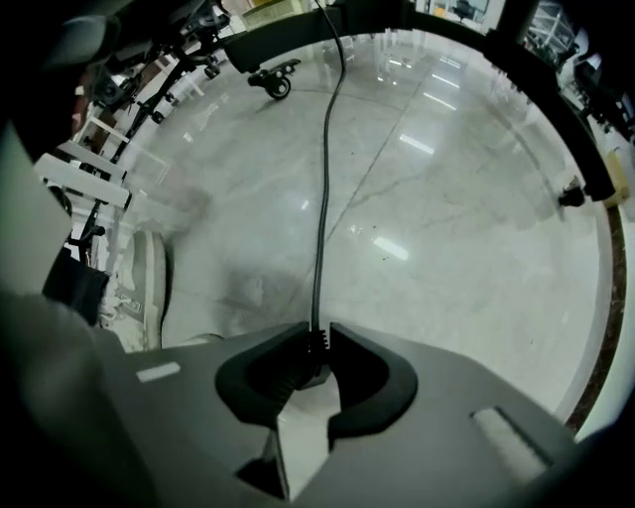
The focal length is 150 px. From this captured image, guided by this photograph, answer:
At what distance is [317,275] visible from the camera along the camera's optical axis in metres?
0.125

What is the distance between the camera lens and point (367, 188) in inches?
5.09

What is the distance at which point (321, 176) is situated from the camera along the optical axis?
0.140 m

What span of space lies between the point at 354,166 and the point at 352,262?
95mm

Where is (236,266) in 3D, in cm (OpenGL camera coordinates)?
(-8.8, -1.6, -14.5)

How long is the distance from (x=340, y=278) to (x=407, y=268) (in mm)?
56

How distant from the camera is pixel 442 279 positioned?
10.5 centimetres

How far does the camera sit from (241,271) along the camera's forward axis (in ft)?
0.469

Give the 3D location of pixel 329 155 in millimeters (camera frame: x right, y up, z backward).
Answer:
(10, 101, -143)

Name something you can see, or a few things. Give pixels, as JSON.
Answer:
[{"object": "cable", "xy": [325, 197]}, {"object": "shoe", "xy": [144, 288]}]

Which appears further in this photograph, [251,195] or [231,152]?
[231,152]

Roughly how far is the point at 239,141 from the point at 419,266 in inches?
11.08

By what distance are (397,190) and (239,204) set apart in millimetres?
167

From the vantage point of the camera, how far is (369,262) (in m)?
0.119

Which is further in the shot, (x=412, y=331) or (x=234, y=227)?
(x=234, y=227)

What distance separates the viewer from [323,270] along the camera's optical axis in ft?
0.414

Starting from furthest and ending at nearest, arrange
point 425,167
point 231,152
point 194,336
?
point 231,152 → point 194,336 → point 425,167

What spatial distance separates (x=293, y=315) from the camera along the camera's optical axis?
4.92 inches
